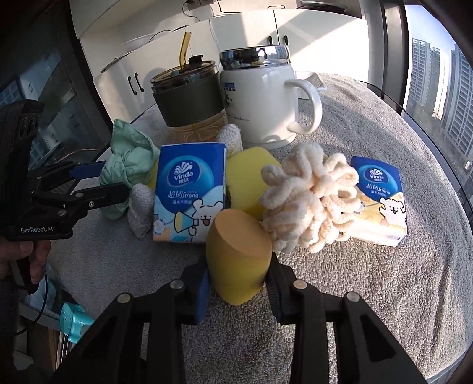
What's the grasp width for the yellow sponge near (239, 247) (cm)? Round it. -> About 3 cm across.
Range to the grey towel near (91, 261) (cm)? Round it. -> 15 cm or so.
